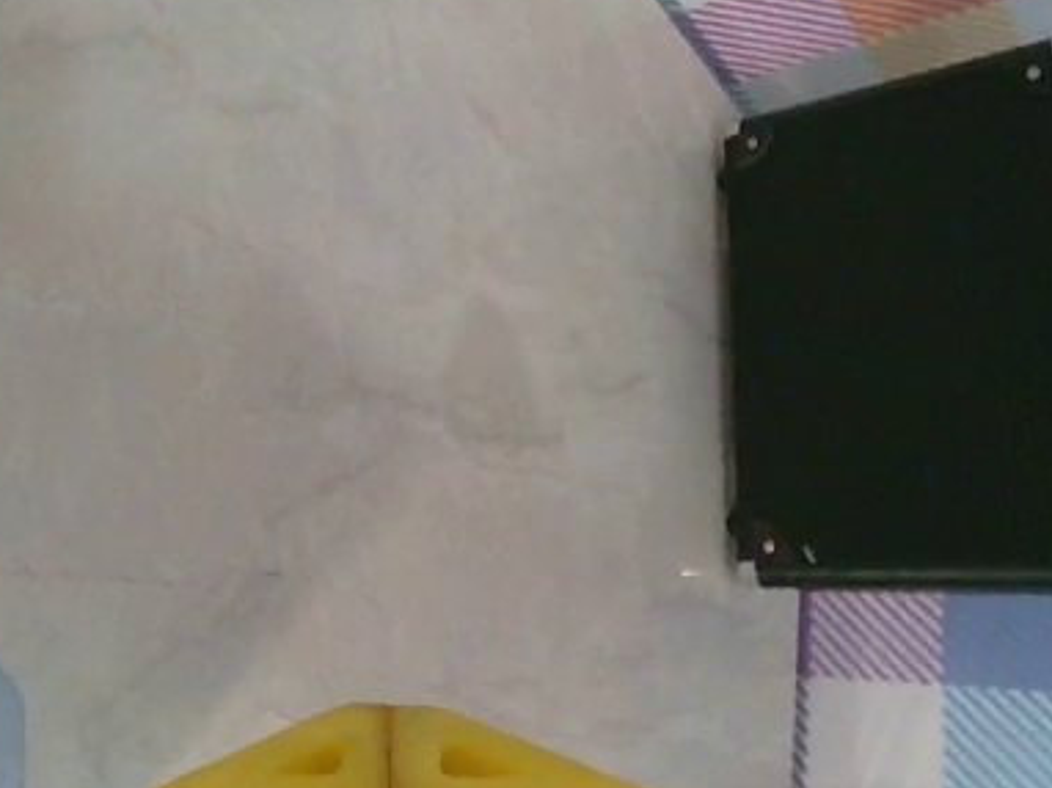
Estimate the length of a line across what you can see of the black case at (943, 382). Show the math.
Physical size ≈ 29.2 cm
Edges: (933, 74), (950, 586)
Apparent size = √((950 - 933)² + (586 - 74)²) = 512 px
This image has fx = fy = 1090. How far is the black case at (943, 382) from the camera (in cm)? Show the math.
Distance from the camera = focal length × physical size / apparent size = 1090 × 29.2 / 512 = 62.2 cm
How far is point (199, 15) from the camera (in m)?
0.382
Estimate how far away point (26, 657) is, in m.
0.303
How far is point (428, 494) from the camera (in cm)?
44.7
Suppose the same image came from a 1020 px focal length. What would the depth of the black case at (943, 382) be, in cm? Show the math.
Distance from the camera = focal length × physical size / apparent size = 1020 × 29.2 / 512 = 58.2 cm
